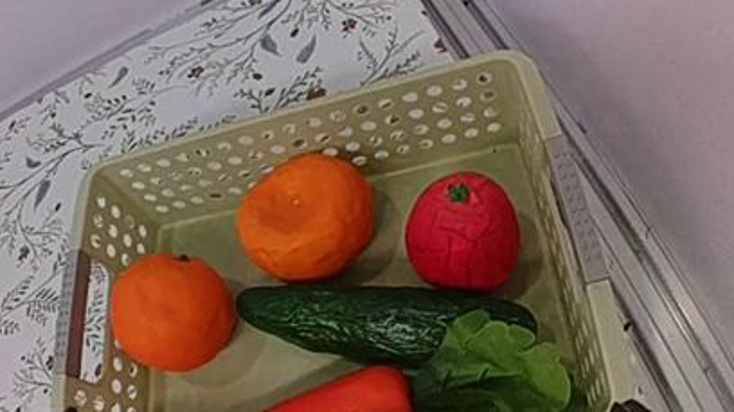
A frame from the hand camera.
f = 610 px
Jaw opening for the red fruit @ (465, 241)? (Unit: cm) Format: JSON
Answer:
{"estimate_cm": 5.8}
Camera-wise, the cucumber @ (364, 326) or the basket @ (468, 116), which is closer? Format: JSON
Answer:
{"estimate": "cucumber"}
